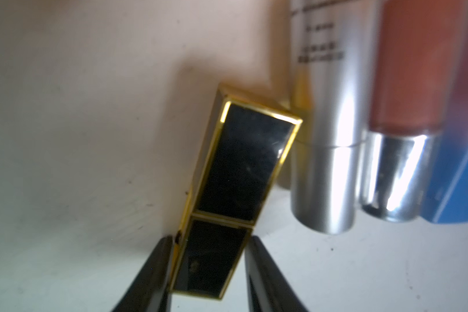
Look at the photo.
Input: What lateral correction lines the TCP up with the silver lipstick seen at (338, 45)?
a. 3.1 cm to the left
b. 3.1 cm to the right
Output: b.
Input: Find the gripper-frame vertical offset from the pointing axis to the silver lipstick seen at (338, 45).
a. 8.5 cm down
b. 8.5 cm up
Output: b.
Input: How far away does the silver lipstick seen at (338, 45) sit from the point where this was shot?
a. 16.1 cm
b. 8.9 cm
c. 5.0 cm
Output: c.
